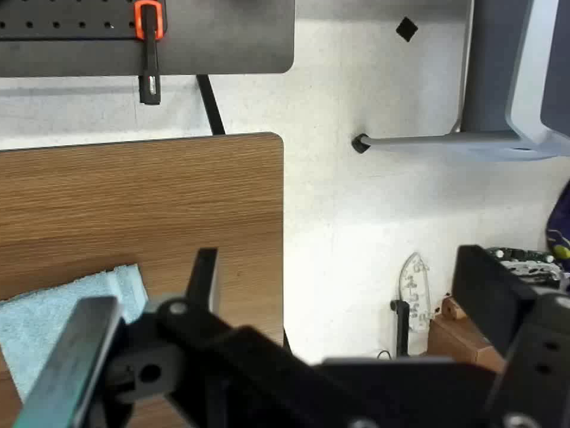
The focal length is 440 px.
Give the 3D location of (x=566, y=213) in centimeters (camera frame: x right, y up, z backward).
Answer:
(106.9, 0.1, -170.9)

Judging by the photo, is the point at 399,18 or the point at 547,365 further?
the point at 399,18

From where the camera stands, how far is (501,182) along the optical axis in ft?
5.18

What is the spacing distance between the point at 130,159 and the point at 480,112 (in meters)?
0.75

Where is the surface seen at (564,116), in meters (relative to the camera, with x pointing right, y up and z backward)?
(0.548, 0.191, -0.882)

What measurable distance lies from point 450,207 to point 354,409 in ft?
5.14

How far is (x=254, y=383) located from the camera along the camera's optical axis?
80mm

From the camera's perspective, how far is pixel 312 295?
4.784 feet

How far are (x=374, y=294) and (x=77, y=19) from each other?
51.16 inches

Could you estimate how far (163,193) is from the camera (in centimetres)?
54.4

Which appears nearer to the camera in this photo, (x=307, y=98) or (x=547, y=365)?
(x=547, y=365)

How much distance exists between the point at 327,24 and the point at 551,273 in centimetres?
123.9

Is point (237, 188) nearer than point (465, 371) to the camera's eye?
No

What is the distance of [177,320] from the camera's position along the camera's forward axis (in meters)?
0.11

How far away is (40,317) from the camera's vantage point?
0.53m

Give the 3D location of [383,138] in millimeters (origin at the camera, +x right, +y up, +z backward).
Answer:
(302, 232, -1362)

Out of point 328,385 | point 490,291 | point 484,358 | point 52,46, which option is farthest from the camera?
point 484,358

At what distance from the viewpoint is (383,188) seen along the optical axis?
142.3 cm

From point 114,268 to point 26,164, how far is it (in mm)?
162

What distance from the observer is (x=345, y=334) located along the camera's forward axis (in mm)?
1552

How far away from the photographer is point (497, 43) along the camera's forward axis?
886 millimetres

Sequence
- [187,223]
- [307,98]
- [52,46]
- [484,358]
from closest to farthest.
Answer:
[52,46] → [187,223] → [307,98] → [484,358]

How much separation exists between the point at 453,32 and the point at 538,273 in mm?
937
